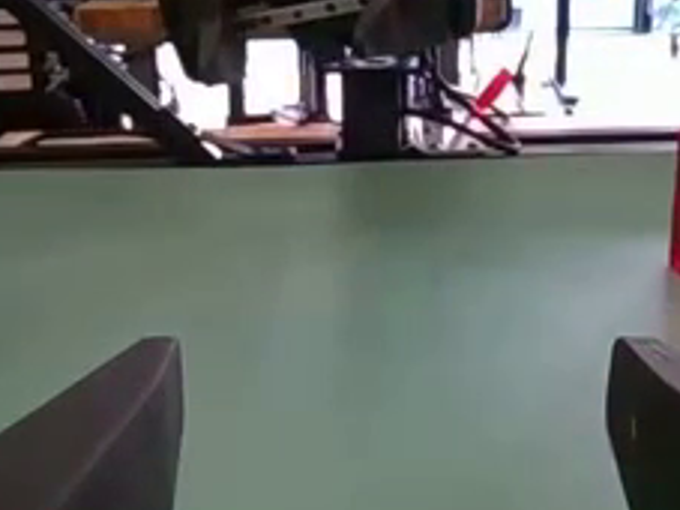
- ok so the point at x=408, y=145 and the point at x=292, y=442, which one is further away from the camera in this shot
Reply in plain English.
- Looking at the point at x=408, y=145 and the point at x=292, y=442, the one further back is the point at x=408, y=145.
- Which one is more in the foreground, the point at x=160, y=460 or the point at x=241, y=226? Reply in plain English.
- Checking the point at x=160, y=460 against the point at x=241, y=226, the one with less depth is the point at x=160, y=460.
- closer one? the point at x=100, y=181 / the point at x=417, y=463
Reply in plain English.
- For the point at x=100, y=181 versus the point at x=417, y=463, closer to the camera is the point at x=417, y=463.
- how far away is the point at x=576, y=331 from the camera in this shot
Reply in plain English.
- From where the picture was taken, the point at x=576, y=331 is about 495 millimeters away.
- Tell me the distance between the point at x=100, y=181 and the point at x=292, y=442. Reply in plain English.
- The straight-line distance between the point at x=100, y=181 and the point at x=292, y=442 is 409 millimeters.
